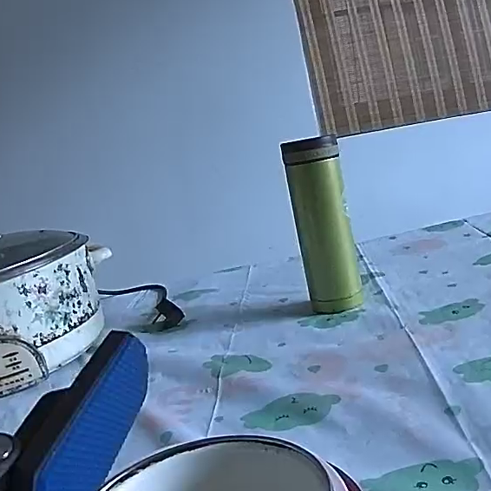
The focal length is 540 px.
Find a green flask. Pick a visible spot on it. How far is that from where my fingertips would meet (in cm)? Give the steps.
Where the fingertips would meet: pixel (330, 340), depth ~ 12.9 cm
Green flask: pixel (324, 224), depth ~ 55.8 cm
Forward = object depth - fingertip depth = 55.8 - 12.9 = 42.9 cm
Right of the fingertips ~ -0.4 cm
Down from the fingertips ~ -0.5 cm
Straight-line distance = sqrt(forward**2 + right**2 + down**2) = sqrt(42.9**2 + (-0.4)**2 + (-0.5)**2) = 42.9 cm
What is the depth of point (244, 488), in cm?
20.9
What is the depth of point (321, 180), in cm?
55.2
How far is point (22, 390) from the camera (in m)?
0.446
